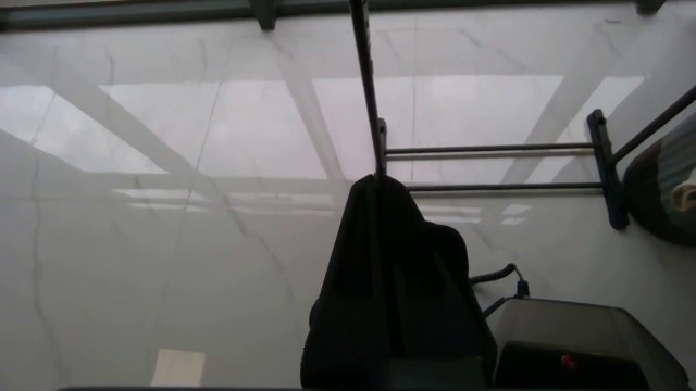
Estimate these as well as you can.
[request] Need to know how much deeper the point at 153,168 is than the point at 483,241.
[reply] 20 cm
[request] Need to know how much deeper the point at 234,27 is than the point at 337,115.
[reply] 21 cm
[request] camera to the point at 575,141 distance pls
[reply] 116 cm
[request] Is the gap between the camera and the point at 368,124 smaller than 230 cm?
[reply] yes
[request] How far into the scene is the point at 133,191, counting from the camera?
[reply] 125 cm
